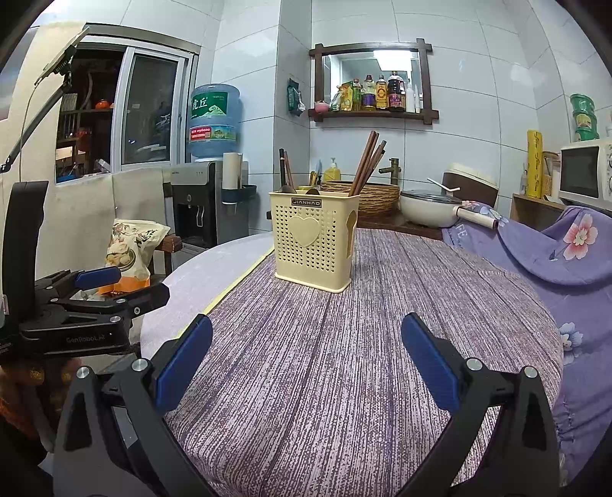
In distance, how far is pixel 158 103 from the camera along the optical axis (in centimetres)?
95.5

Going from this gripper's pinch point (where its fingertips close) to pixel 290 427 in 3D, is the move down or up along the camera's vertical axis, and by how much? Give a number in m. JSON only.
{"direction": "down", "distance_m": 0.113}

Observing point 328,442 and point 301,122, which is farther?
point 301,122

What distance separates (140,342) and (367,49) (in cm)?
165.0

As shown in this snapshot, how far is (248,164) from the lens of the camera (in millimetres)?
1178

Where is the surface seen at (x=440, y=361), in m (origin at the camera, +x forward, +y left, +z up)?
(0.070, -0.051, -0.044)

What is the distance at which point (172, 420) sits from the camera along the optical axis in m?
0.14

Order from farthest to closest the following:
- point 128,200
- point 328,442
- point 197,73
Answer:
point 197,73 > point 128,200 > point 328,442

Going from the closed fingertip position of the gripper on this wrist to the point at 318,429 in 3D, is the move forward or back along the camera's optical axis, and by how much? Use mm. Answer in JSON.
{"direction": "forward", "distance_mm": 21}

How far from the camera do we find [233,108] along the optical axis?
100.5 centimetres

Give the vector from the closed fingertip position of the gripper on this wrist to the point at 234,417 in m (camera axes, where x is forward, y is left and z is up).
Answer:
(0.027, 0.062, -0.111)

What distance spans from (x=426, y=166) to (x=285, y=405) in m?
1.33

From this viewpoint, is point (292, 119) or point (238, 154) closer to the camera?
point (238, 154)

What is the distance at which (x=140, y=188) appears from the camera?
3.069 ft

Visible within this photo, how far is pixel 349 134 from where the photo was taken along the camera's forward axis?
128.7cm

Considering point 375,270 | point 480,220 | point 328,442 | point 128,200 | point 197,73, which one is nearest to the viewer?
point 328,442

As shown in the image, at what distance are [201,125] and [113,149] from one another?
1.510 ft

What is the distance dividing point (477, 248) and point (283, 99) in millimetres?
1144

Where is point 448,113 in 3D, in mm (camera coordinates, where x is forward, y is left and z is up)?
(989, -803, 751)

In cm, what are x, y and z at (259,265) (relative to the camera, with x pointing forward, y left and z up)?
(48.1, 9.5, -4.0)

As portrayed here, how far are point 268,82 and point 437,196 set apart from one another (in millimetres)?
986

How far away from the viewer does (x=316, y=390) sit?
0.635 ft

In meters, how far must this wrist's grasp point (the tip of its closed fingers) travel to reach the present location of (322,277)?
0.26

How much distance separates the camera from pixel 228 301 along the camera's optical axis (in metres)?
0.35

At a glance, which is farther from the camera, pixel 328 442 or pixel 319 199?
pixel 319 199

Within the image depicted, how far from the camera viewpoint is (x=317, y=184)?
138.7 centimetres

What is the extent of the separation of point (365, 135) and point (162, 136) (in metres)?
1.18
